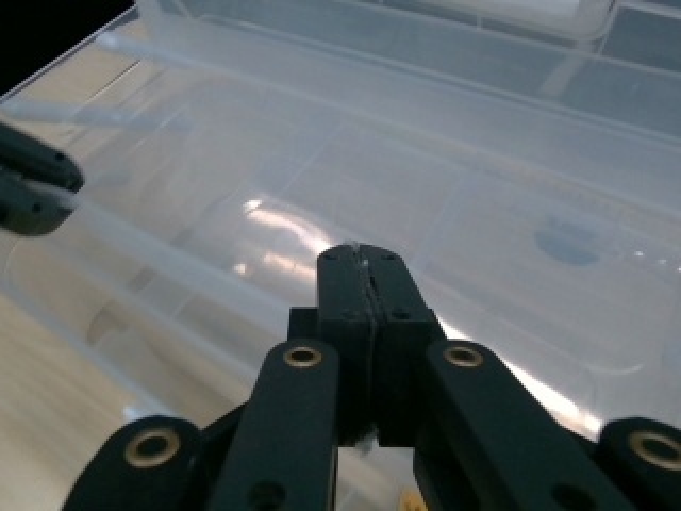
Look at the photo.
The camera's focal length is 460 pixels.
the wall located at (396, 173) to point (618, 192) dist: 6.7 inches
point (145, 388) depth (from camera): 11.2 inches
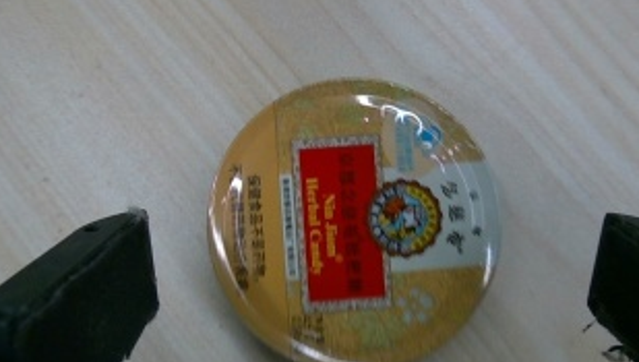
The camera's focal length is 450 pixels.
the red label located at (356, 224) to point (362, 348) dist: 1.1 inches
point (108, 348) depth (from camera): 2.9 inches
